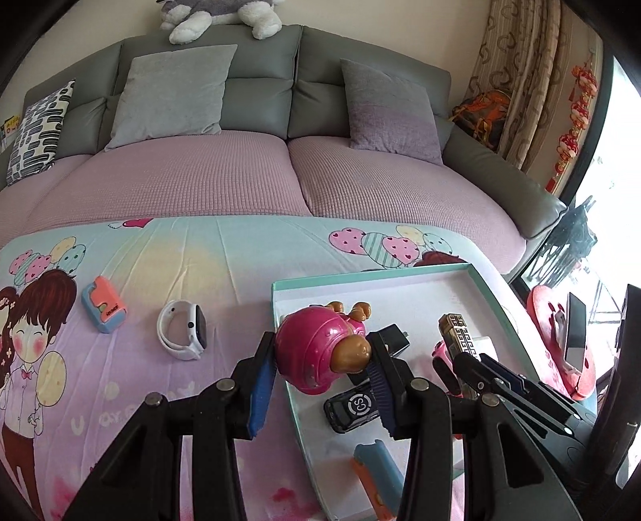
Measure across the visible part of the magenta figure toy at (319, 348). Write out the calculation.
Real span ≈ 4.1 cm
Edge pixels: (275, 348), (370, 348)
Span in the image = 370 − 275 = 95 px
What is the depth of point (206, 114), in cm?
57.3
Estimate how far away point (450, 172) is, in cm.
79.6
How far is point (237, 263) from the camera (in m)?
0.282
